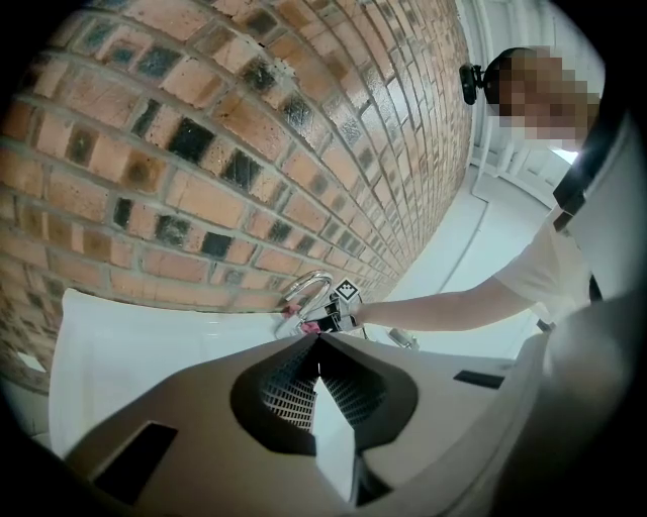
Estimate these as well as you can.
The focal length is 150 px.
Estimate the camera's range to the surface at (289,259). Measure in centimetres. Round it.
Answer:
34
I'd like to know how much farther the surface at (455,174) is than the surface at (387,193) from where the camera is. Measure in centimetres. Round it.
Answer:
44
How far back from the lens is the surface at (359,227) in centimetres? Round it.
Answer:
45
For the surface at (302,227) and the surface at (391,299), which is farther from the camera?
Answer:
surface at (391,299)
depth from camera for the surface at (456,278)
Measure in centimetres. Round it.
Answer:
120
